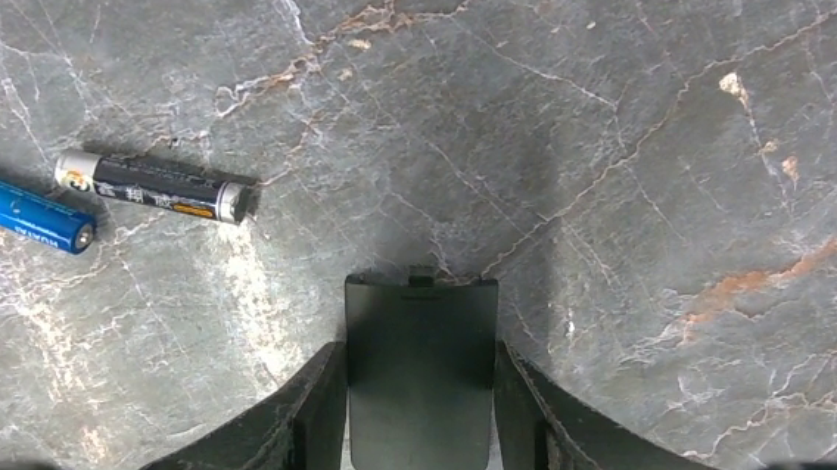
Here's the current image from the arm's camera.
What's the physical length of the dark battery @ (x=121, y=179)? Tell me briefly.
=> The real-world length of the dark battery @ (x=121, y=179) comes to approximately 0.043 metres.
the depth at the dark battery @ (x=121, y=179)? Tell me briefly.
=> In camera coordinates, the dark battery @ (x=121, y=179) has a depth of 0.131 metres.
